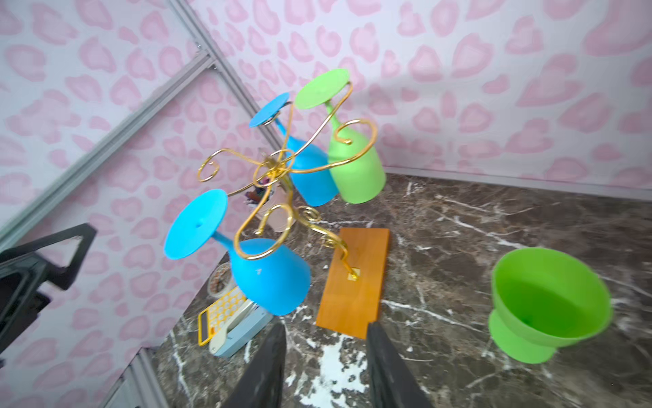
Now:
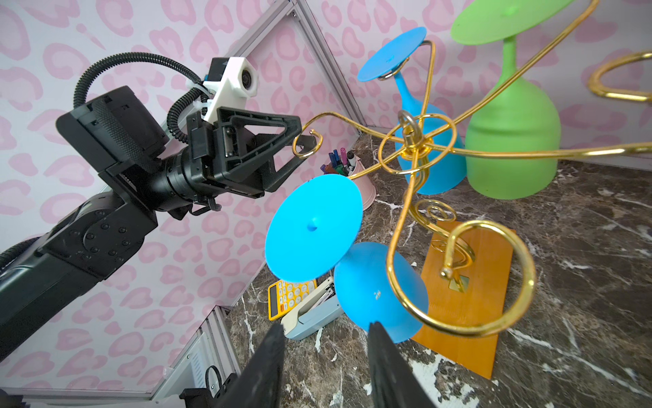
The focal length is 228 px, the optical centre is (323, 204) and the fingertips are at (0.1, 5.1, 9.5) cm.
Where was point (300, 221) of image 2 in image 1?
[191, 223]
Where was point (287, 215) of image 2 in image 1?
[182, 221]
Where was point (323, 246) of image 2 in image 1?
[206, 234]
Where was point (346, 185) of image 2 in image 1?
[224, 195]
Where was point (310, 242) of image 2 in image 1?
[195, 235]
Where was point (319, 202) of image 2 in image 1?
[206, 208]
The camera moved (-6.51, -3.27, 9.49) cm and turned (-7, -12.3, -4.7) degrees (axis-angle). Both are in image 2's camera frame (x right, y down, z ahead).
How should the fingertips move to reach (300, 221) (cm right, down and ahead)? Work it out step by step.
Same point in image 1: (191, 223)
Lens distortion: small
Without the rotation = (191, 223) rotated by (7, 12.3, 4.7) degrees = (250, 187)
Disparity in x = 250 - 300 = -50 px
Pixels from centre = 250 - 323 = -73 px
Depth = (focal length * move right - pixels from centre * move ahead) / disparity = (228 * (-6.51) - (-73) * 9.49) / (-50) = (-1484.28 - (-692.77)) / (-50) = -791.51 / (-50) = 15.8 cm
Right of the camera = (x - centre x) * depth / focal length = (300 - 323) * 15.8 / 228 = -1.6 cm
Down from the camera = (y - centre y) * depth / focal length = (221 - 204) * 15.8 / 228 = 1.2 cm
Offset = (right, down, depth) - fingertips = (-1.6, 1.2, 15.8) - (0.1, 5.1, 9.5) = (-1.7, -3.9, 6.3) cm
Would closing now pinch that exact spot? no
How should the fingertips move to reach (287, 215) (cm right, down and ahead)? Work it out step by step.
Same point in image 1: (182, 221)
Lens distortion: small
Without the rotation = (182, 221) rotated by (7, 12.3, 4.7) degrees = (243, 184)
Disparity in x = 243 - 287 = -44 px
Pixels from centre = 243 - 323 = -80 px
Depth = (focal length * move right - pixels from centre * move ahead) / disparity = (228 * (-6.51) - (-80) * 9.49) / (-44) = (-1484.28 - (-759.2)) / (-44) = -725.08 / (-44) = 16.5 cm
Right of the camera = (x - centre x) * depth / focal length = (287 - 323) * 16.5 / 228 = -2.6 cm
Down from the camera = (y - centre y) * depth / focal length = (215 - 204) * 16.5 / 228 = 0.8 cm
Offset = (right, down, depth) - fingertips = (-2.6, 0.8, 16.5) - (0.1, 5.1, 9.5) = (-2.7, -4.3, 7.0) cm
Would closing now pinch that exact spot? no
